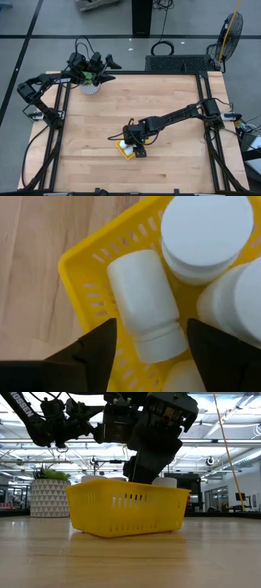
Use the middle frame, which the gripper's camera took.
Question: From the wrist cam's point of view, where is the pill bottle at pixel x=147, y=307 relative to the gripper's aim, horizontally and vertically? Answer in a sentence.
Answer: Move 3 mm to the left and 12 mm up to align with the pill bottle at pixel x=147, y=307.

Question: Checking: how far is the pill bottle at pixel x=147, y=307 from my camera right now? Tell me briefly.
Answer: I'd estimate 106 mm.

